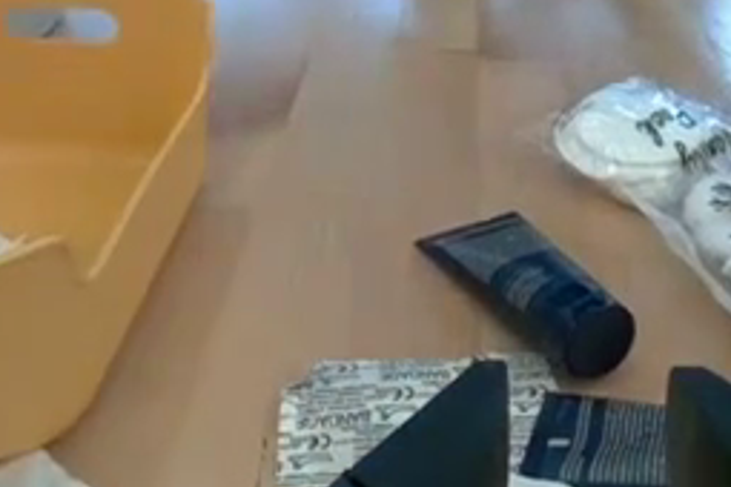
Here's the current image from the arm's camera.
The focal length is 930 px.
the small dark tube @ x=500, y=256 real width ... 0.03 meters
camera-to-small dark tube @ x=500, y=256 distance ... 0.34 meters
